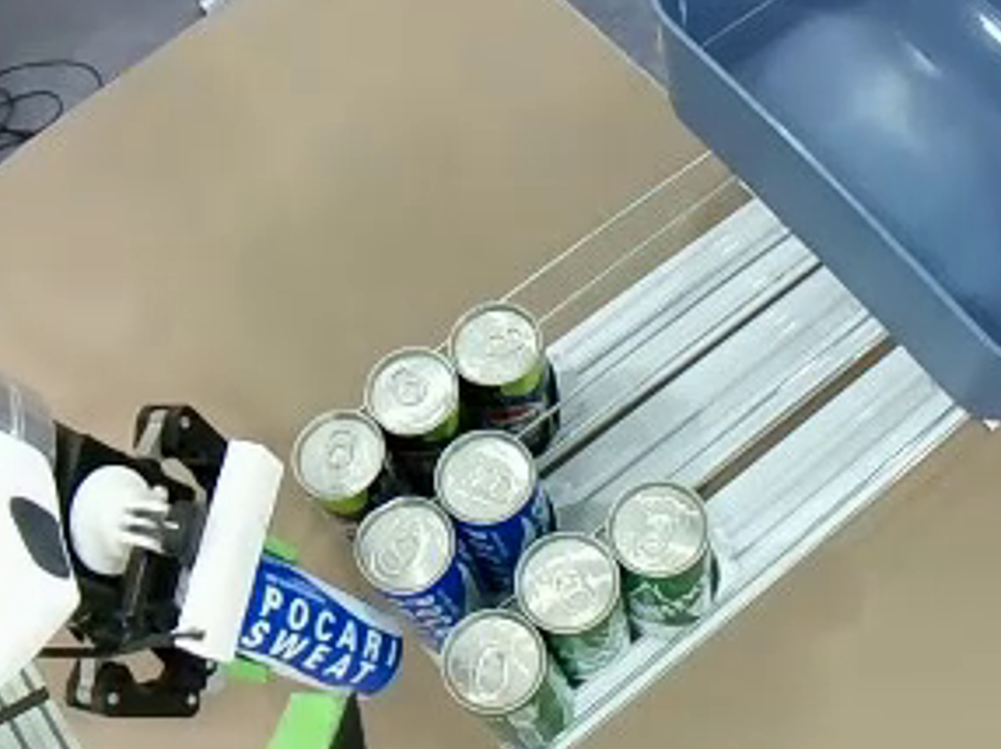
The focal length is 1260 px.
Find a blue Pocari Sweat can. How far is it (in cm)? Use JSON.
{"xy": [306, 628], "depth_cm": 56.9}
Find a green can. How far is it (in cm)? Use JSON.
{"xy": [663, 530], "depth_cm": 62.2}
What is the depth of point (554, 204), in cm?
87.0
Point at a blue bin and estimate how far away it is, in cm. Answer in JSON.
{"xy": [957, 103], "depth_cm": 66.3}
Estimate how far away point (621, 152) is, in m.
0.888
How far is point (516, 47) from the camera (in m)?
0.933
